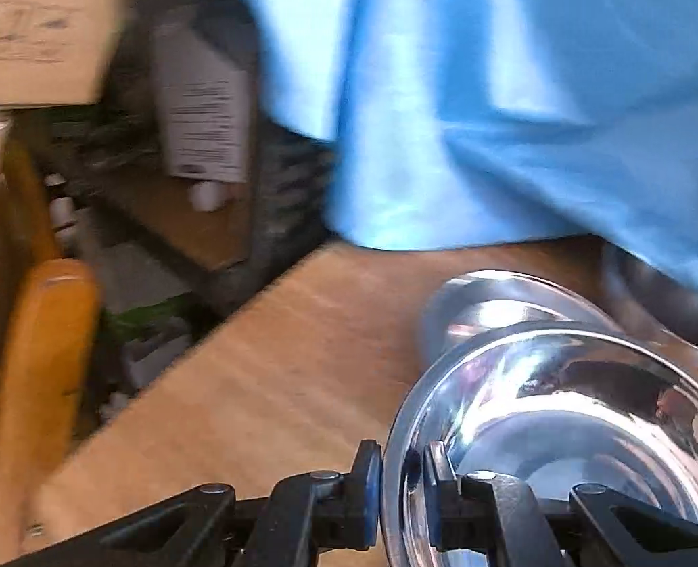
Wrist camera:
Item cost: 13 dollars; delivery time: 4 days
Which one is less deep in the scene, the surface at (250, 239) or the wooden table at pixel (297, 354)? the wooden table at pixel (297, 354)
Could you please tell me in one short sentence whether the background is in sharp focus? No, the background looks rather blurry.
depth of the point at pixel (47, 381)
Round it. 27 centimetres
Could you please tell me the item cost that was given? The item cost given is 13 dollars.
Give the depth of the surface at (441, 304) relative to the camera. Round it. 30 centimetres
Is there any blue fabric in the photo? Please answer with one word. Yes
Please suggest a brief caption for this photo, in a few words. Gripper grasping a shiny metal bowl
